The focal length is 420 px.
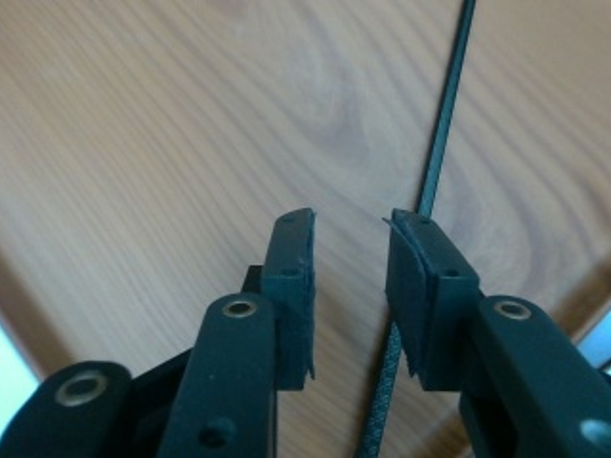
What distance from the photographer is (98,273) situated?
0.439ft

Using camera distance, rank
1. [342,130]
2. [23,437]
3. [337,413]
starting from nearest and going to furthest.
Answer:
[23,437] → [337,413] → [342,130]

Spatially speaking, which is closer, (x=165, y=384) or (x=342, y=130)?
(x=165, y=384)

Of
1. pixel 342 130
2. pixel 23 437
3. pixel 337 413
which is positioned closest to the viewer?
pixel 23 437

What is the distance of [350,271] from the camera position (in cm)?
13.8

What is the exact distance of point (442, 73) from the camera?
0.16 metres

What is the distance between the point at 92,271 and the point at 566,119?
0.18 m

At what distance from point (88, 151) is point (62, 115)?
17 millimetres

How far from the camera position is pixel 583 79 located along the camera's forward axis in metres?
0.16

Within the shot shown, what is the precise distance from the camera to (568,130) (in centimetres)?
15.3

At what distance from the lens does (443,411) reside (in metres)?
0.13

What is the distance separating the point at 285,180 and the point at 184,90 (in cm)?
4.9

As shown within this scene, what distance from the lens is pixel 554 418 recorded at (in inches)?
1.88

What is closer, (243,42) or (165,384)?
(165,384)

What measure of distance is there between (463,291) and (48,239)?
128mm

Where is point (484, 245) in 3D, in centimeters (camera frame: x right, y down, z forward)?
(6.2, 0.6, 14.2)

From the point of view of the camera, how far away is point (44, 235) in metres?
0.14

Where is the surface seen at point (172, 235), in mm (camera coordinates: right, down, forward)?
(-43, 2, 138)

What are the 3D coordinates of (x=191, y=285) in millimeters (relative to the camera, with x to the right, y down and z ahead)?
(-36, 18, 134)

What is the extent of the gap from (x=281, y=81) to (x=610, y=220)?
0.13m

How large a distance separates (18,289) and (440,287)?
12.8cm

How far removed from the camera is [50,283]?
13.3cm
